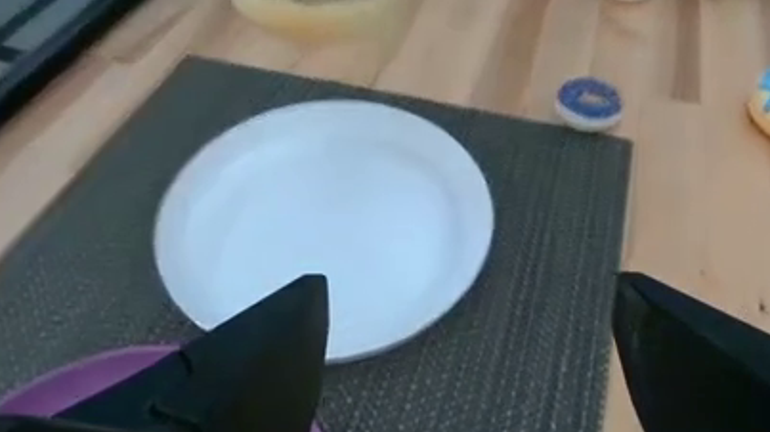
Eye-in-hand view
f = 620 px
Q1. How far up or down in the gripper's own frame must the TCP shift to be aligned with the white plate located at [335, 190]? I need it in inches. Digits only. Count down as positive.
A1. 3.0

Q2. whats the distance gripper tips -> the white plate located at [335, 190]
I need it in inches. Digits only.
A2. 11.8

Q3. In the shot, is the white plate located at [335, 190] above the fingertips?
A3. yes

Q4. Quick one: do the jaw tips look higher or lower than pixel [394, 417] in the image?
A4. higher

